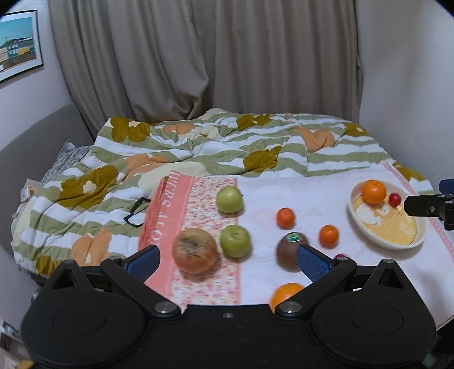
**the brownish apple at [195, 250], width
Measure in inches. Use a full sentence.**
The physical width of the brownish apple at [195, 250] comes out to 2.7 in.

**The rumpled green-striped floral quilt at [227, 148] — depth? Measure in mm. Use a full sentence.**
The rumpled green-striped floral quilt at [227, 148] sits 990 mm from the camera.

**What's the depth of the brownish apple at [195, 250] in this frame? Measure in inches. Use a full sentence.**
From the lens, the brownish apple at [195, 250] is about 11.9 in away.

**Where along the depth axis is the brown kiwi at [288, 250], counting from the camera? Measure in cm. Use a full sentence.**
The z-distance from the camera to the brown kiwi at [288, 250] is 30.9 cm.

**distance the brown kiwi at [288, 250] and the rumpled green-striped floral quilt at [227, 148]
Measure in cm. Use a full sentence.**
The straight-line distance between the brown kiwi at [288, 250] and the rumpled green-striped floral quilt at [227, 148] is 75.7 cm.

